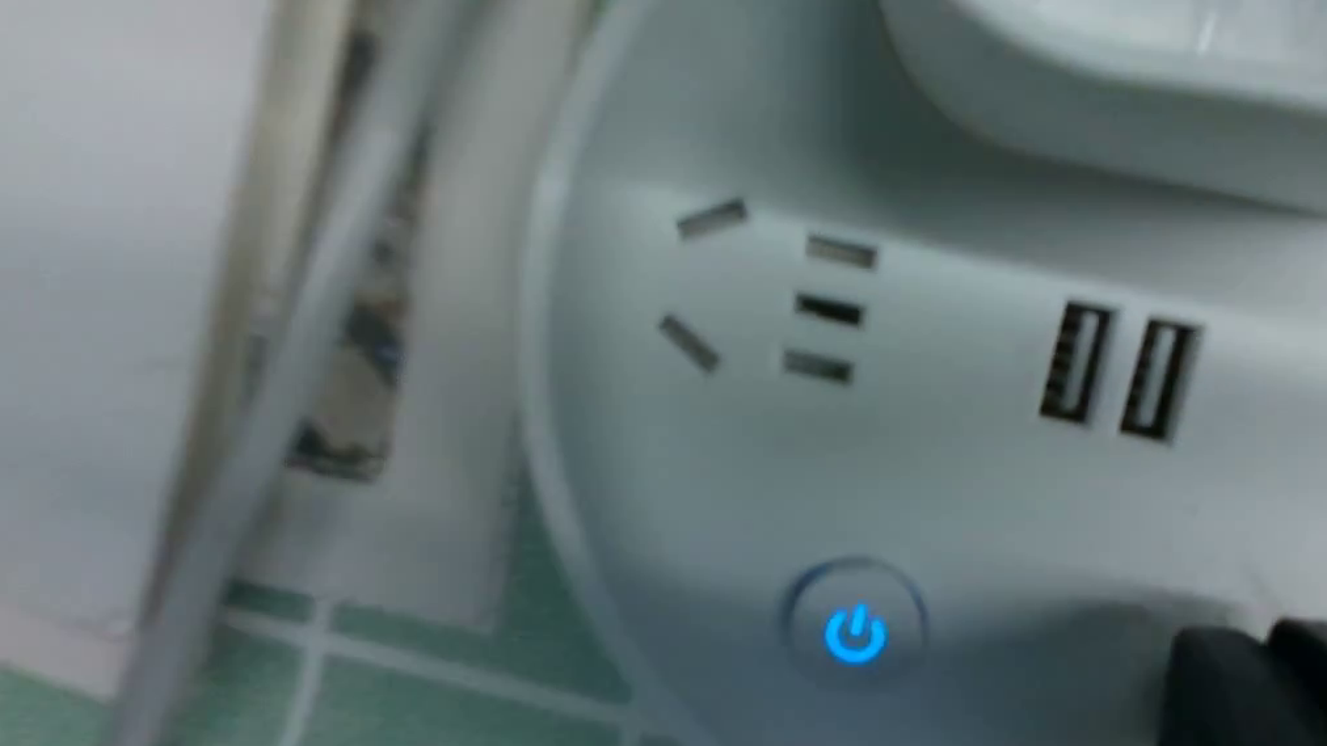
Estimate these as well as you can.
the button at (855, 622) broader than 3 cm
Options: No | Yes
-> No
How much distance separates the camera from the button at (855, 622)?
Options: 23.2 cm | 13.1 cm
-> 13.1 cm
